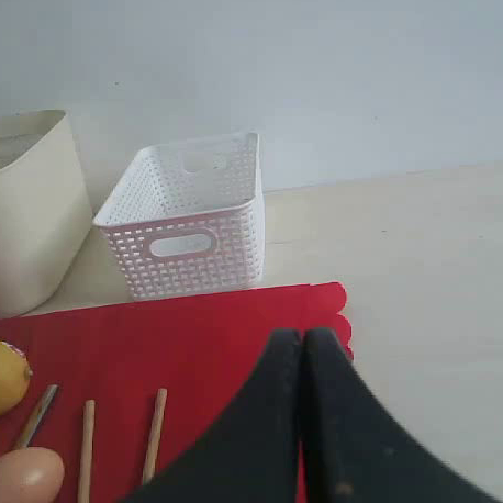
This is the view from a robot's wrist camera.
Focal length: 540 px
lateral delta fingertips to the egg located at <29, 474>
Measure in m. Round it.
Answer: 0.15 m to the left.
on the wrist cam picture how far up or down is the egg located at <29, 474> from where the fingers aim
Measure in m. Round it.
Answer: 0.17 m down.
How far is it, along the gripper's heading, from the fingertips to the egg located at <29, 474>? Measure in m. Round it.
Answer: 0.14 m.
